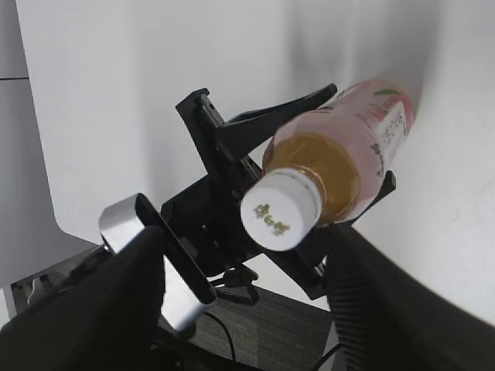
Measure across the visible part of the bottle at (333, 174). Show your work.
True span ≈ 5.2 cm
Edge pixels: (300, 115), (357, 217)
Span in pixels = √((357 - 300)² + (217 - 115)²) = 117 px
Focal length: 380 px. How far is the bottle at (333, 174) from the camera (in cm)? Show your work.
Depth = focal length · true span / span in pixels = 380 · 5.2 / 117 = 16.9 cm
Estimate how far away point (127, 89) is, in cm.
51.5
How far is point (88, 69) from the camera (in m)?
0.55
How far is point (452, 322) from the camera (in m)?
0.07
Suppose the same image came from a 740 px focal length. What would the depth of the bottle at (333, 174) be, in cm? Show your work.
Depth = focal length · true span / span in pixels = 740 · 5.2 / 117 = 32.9 cm
